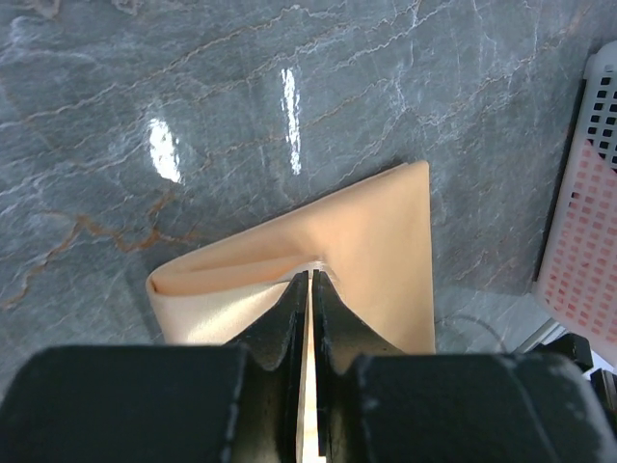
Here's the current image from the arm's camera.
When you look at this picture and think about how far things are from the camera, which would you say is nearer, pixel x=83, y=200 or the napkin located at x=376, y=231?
pixel x=83, y=200
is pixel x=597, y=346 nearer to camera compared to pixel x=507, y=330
Yep.
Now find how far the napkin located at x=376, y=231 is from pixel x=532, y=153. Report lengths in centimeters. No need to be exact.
20
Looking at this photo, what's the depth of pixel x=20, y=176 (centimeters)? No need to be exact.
12
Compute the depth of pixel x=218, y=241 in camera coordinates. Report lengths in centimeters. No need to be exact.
17
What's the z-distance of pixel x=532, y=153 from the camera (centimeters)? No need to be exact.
33
